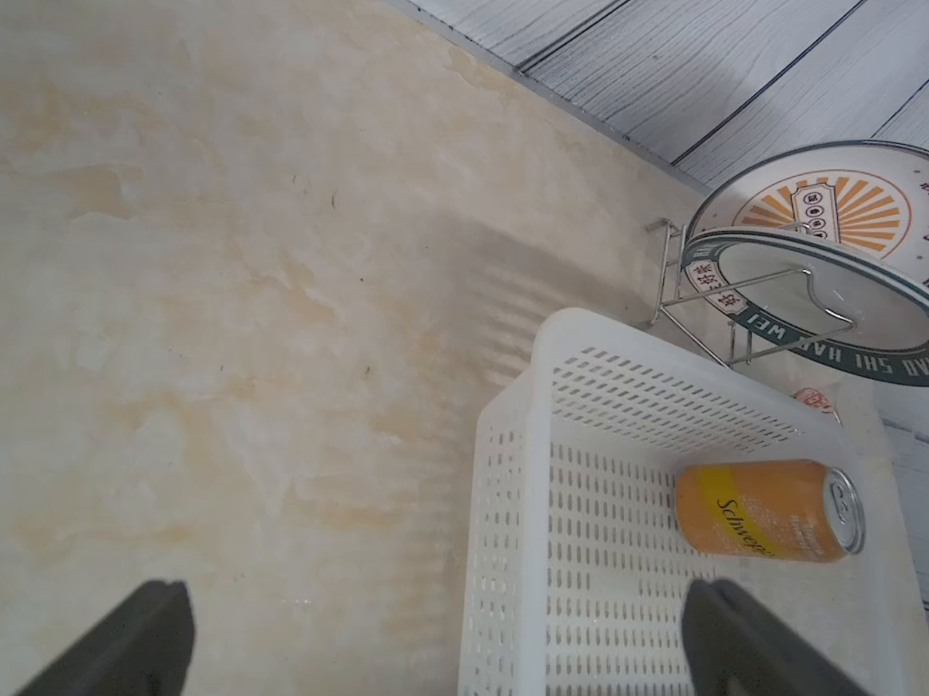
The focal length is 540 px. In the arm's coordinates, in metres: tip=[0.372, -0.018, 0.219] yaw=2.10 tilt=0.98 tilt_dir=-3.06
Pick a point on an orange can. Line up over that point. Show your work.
Orange can: pixel (773, 510)
Going straight down, the gripper lands at: (186, 543)
Error right in the image ≈ 0.357 m
Error up in the image ≈ 0.014 m
Image right, in the arm's axes = (cos(yaw), sin(yaw)) = (cos(2.10), sin(2.10)) = (-0.505, 0.863)
Image up, in the arm's axes = (-sin(yaw), cos(yaw)) = (-0.863, -0.505)
Move = error right × image right + error up × image up = 0.357 × (-0.505, 0.863) + 0.014 × (-0.863, -0.505) = (-0.192, 0.301) m
Goal = tip + move = (0.372, -0.018) + (-0.192, 0.301) = (0.180, 0.283) m
Length of the move = √((-0.192)² + 0.301²) = 0.357 m
Lined up already (within 0.02 m)? 0.357 ≥ 0.02, so no
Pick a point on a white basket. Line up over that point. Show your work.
White basket: pixel (619, 410)
Going straight down, the gripper lands at: (186, 543)
Error right in the image ≈ 0.268 m
Error up in the image ≈ 0.075 m
Image right, in the arm's axes = (cos(yaw), sin(yaw)) = (cos(2.10), sin(2.10)) = (-0.505, 0.863)
Image up, in the arm's axes = (-sin(yaw), cos(yaw)) = (-0.863, -0.505)
Move = error right × image right + error up × image up = 0.268 × (-0.505, 0.863) + 0.075 × (-0.863, -0.505) = (-0.200, 0.193) m
Goal = tip + move = (0.372, -0.018) + (-0.200, 0.193) = (0.172, 0.175) m
Length of the move = √((-0.200)² + 0.193²) = 0.278 m
Lined up already (within 0.02 m)? 0.278 ≥ 0.02, so no
